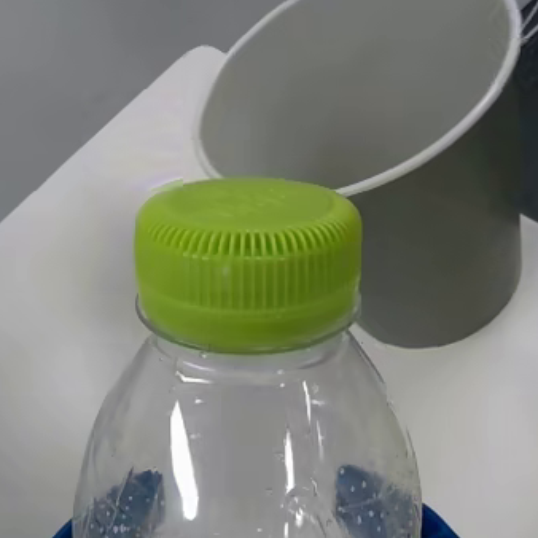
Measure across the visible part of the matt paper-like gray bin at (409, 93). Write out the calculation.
Physical size ≈ 20.1 cm
Edge pixels: (198, 152), (519, 152)
Size in the image = 519 − 198 = 321 px
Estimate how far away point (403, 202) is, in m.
0.341
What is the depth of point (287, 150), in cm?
50.5
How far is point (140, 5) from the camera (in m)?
1.710
